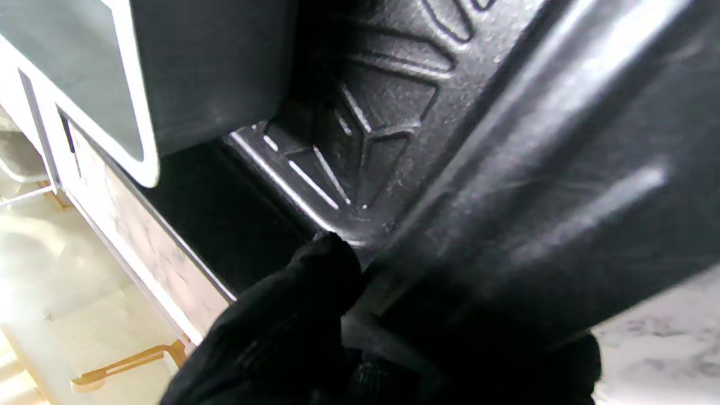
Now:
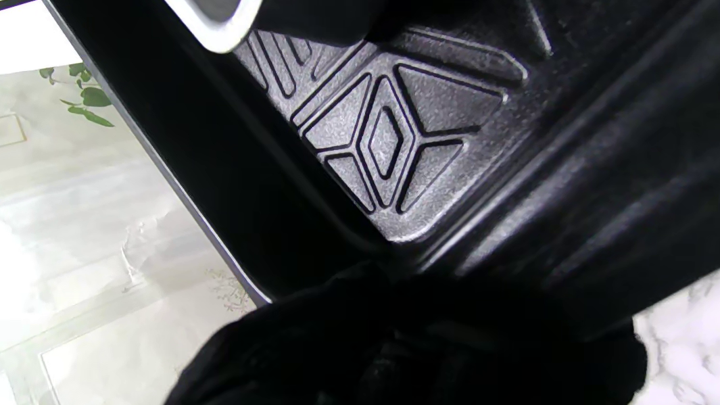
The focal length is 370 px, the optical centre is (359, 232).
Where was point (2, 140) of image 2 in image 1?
out of view
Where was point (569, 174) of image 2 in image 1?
moved
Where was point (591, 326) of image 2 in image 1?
on the gripper
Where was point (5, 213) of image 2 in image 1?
out of view
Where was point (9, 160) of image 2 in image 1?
out of view
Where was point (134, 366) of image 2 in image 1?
out of view
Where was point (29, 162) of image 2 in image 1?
out of view
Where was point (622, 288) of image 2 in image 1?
on the gripper
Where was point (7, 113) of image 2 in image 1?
out of view
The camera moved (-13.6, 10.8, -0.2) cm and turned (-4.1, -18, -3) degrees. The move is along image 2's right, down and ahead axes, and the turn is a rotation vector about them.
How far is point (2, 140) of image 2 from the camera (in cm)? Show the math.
In image 1: out of view, so can't triangulate
Estimated depth ≈ 68.3 cm
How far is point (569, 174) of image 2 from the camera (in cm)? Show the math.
In image 1: it moved, so can't triangulate
Estimated depth ≈ 8.8 cm
